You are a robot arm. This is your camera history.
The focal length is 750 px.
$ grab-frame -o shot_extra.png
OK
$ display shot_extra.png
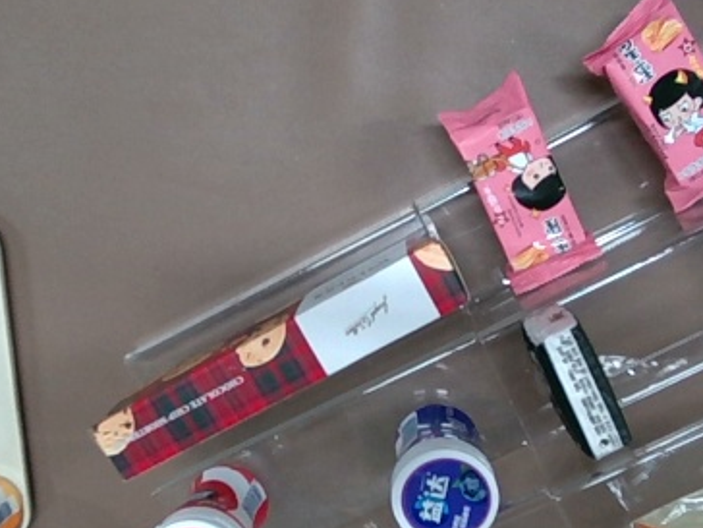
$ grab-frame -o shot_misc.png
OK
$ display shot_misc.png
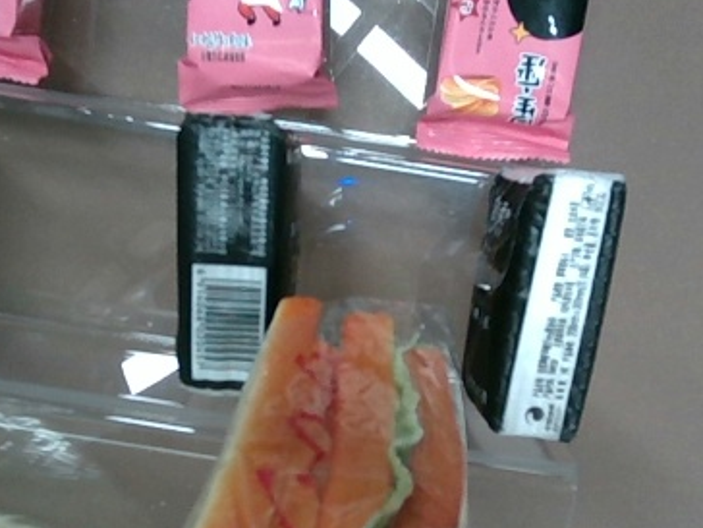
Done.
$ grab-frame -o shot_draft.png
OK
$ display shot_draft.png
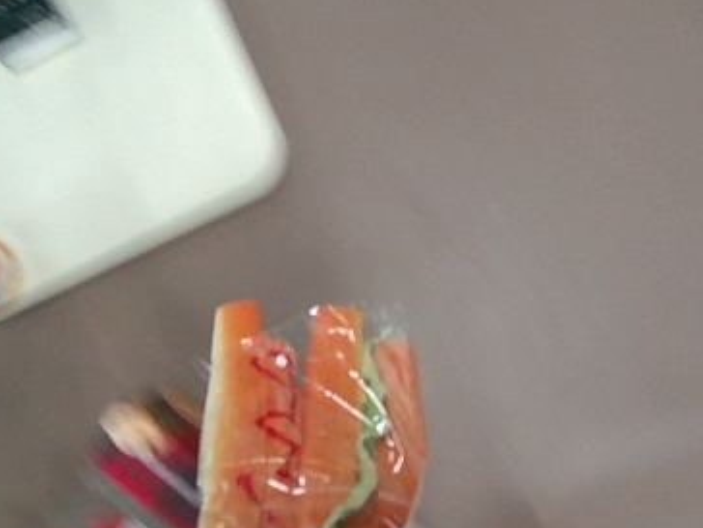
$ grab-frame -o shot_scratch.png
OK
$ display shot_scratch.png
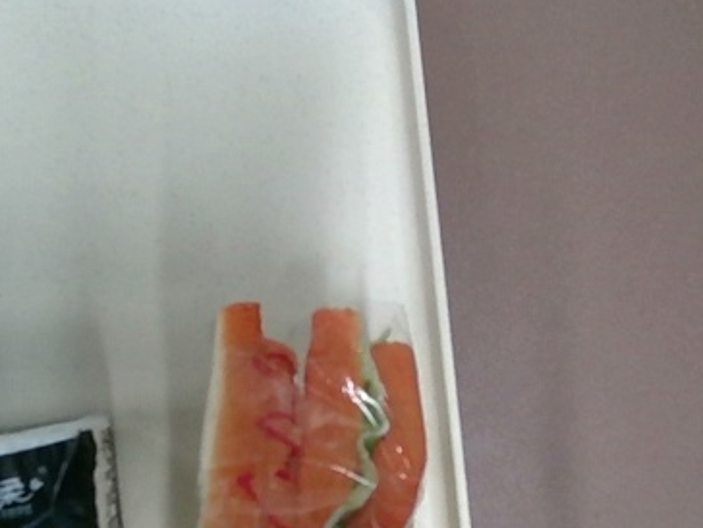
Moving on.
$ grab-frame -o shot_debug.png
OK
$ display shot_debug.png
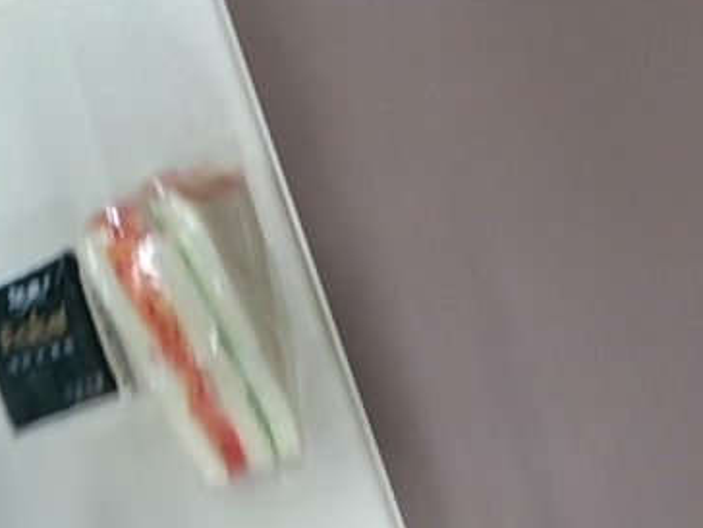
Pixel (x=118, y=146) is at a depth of 14.9 inches.
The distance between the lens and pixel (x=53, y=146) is 14.9 inches.
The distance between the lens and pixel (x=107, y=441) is 14.0 inches.
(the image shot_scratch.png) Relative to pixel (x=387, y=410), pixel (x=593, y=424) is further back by 3.7 inches.
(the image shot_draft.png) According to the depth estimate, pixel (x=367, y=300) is 20.1 inches from the camera.
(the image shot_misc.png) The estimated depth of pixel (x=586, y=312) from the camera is 7.9 inches.
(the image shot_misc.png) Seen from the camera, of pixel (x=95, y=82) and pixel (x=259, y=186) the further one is pixel (x=95, y=82).
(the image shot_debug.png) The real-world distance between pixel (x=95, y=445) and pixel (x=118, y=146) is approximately 5.8 inches.
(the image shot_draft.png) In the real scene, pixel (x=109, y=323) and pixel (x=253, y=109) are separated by 7.1 inches, point to point.
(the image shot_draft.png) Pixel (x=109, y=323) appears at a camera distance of 20.5 inches.
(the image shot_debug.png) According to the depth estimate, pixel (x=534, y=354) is 14.0 inches from the camera.
